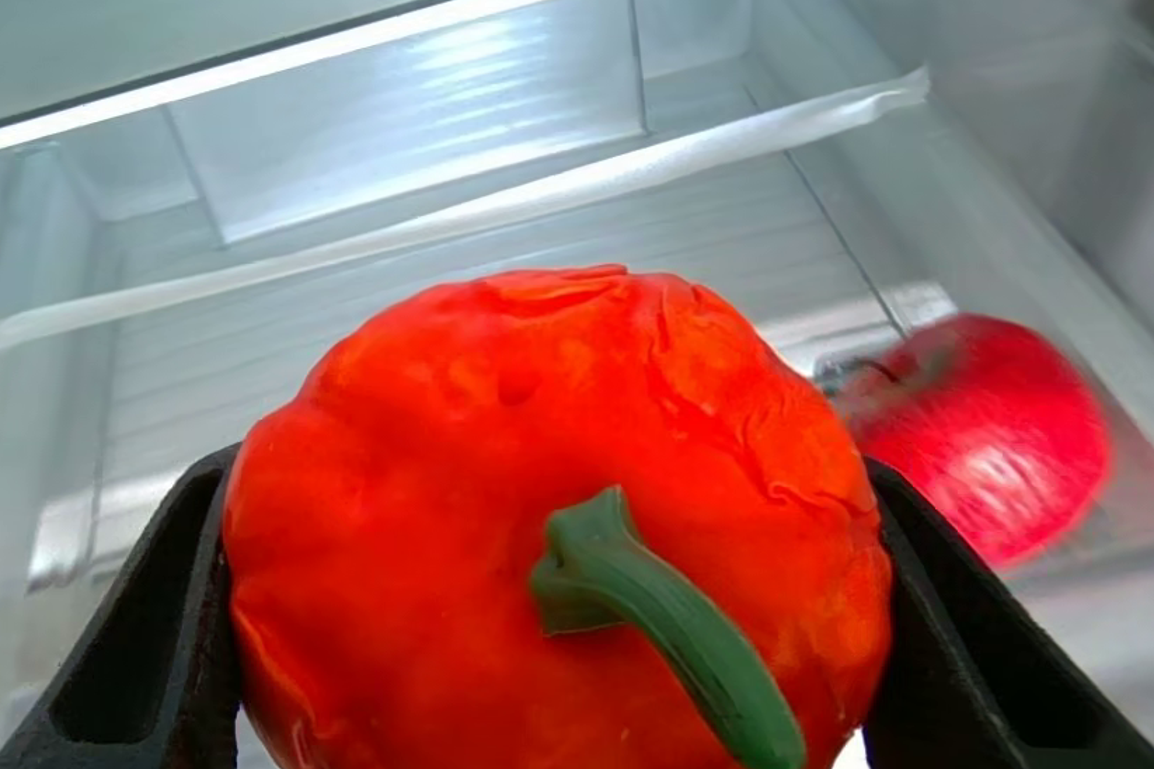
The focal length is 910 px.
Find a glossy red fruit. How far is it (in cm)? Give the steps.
Location: (983, 428)
Endpoints: (896, 342), (1086, 512)
Apparent span = sqrt((1086 - 896)**2 + (512 - 342)**2) = 255 px
Physical span ~ 8.0 cm
Depth = focal length * physical span / apparent span = 910 * 8.0 / 255 = 28.5 cm
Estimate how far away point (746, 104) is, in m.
0.532
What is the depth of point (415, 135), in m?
0.505
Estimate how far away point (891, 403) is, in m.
0.297
